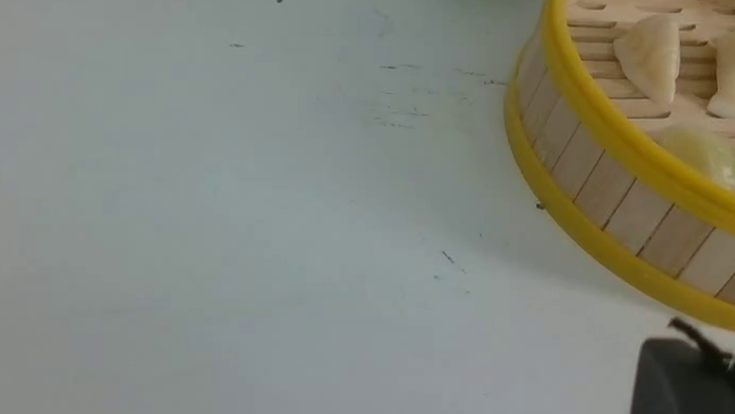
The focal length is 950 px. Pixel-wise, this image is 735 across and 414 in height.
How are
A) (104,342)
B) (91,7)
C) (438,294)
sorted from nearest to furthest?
(104,342)
(438,294)
(91,7)

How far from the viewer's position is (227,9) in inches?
19.69

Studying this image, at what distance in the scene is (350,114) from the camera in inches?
18.42

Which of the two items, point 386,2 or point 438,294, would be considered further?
point 386,2

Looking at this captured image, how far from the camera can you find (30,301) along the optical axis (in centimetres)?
35.7

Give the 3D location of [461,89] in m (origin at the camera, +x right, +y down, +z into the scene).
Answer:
(0.049, -0.062, 0.503)

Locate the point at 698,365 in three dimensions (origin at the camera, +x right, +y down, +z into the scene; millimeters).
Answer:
(36, 17, 105)

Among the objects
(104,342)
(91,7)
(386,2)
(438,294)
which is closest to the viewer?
(104,342)

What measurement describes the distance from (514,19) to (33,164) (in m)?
0.289

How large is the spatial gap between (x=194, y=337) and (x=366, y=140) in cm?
14.2

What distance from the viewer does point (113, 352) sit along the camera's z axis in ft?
1.154

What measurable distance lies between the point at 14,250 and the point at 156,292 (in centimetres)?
5.7

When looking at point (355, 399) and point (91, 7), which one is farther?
point (91, 7)

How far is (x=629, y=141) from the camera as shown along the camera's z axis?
40.6 centimetres

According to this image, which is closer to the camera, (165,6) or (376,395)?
(376,395)

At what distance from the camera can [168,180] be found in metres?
0.412

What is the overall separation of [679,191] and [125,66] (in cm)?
25.7

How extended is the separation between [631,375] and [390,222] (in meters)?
0.120

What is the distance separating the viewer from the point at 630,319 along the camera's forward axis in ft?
1.394

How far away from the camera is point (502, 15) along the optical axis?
556 mm

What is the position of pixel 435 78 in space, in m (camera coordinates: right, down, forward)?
(0.036, -0.068, 0.503)

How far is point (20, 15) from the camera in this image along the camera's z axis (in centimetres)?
45.9

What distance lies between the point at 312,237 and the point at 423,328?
6.1 centimetres
